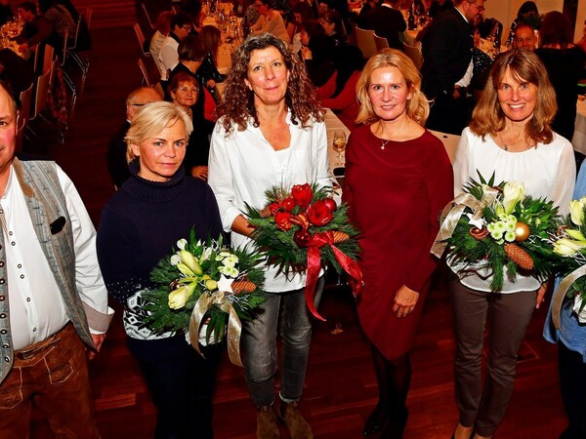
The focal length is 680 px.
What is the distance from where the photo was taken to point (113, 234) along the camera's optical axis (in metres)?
2.55

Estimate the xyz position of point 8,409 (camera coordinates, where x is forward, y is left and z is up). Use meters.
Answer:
(2.56, 1.07, -0.71)

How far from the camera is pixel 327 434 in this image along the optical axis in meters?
3.53

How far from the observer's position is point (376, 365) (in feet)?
10.8

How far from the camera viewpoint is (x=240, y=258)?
2591 mm

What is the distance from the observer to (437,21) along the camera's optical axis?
21.2 feet

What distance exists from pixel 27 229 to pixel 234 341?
0.86 metres

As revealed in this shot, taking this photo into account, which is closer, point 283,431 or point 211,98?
point 283,431

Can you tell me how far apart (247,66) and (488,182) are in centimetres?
112

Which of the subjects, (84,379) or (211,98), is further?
(211,98)

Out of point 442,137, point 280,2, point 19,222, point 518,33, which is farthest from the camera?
point 280,2

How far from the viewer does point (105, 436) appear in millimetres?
3588

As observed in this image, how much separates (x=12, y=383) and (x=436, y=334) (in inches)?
104

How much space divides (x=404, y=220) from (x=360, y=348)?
1.51 m

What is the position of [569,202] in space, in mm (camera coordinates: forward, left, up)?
(2751, -1123, 69)

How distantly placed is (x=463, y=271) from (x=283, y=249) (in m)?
0.79

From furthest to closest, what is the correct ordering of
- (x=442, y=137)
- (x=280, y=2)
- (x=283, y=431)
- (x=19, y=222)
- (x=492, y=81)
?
(x=280, y=2), (x=442, y=137), (x=283, y=431), (x=492, y=81), (x=19, y=222)

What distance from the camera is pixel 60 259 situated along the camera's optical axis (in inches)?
99.2

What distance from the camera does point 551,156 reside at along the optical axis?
109 inches

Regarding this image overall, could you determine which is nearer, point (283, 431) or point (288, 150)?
point (288, 150)

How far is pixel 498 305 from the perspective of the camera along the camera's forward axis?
2.91m

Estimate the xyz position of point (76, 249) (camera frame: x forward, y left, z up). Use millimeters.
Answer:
(2664, 847, -117)

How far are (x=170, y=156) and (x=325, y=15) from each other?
532 cm
